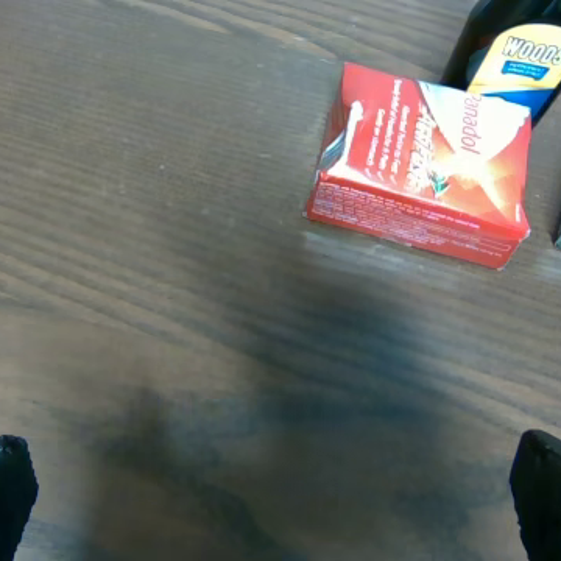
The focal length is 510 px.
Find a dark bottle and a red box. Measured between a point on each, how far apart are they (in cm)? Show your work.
Dark bottle: pixel (529, 38), depth: about 20.1 cm
Red box: pixel (421, 170), depth: about 20.0 cm
Difference across the image: about 7.0 cm
Depth difference = 20.1 - 20.0 = 0.1 cm
Distance = sqrt(difference across the image^2 + depth difference^2) = sqrt(7.0^2 + 0.1^2) = 7.0 cm
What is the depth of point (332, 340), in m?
0.198
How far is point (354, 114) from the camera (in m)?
0.208
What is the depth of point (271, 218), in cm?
22.3
